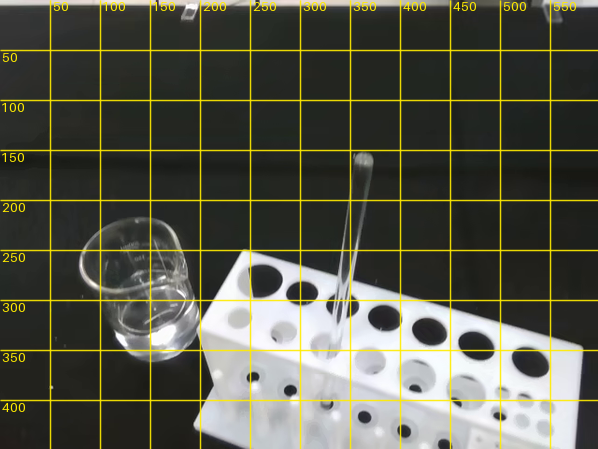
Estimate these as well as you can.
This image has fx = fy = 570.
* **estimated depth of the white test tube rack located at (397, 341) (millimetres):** 351
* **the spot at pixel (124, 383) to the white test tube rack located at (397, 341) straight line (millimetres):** 216
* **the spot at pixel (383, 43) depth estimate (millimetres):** 743
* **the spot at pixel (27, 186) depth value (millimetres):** 586
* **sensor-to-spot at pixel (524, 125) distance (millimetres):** 622
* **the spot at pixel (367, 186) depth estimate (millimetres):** 237
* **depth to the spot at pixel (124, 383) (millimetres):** 436
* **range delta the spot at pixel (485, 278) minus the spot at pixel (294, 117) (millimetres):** -156
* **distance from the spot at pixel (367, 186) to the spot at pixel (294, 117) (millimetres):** 424
